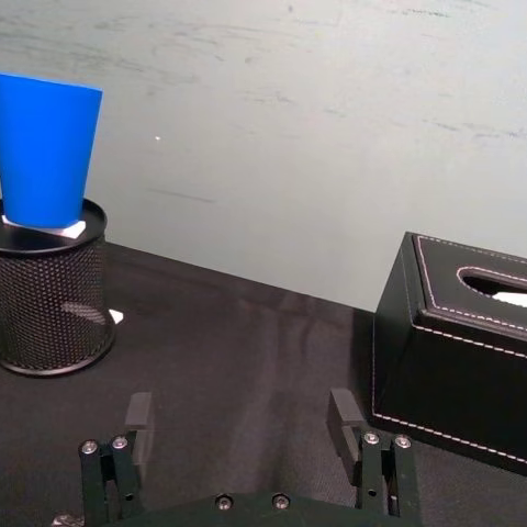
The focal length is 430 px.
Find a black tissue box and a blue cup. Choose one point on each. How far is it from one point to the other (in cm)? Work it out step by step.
Black tissue box: pixel (467, 362), depth ≈ 24.3 cm
Blue cup: pixel (45, 120), depth ≈ 22.3 cm
Difference across the image ≈ 26.6 cm
Depth difference = 24.3 - 22.3 = 2.0 cm
Distance = sqrt(difference across the image^2 + depth difference^2) = sqrt(26.6^2 + 2.0^2) = 26.7 cm
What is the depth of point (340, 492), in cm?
24.0
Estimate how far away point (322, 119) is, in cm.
62.5
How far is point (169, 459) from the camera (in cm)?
24.4
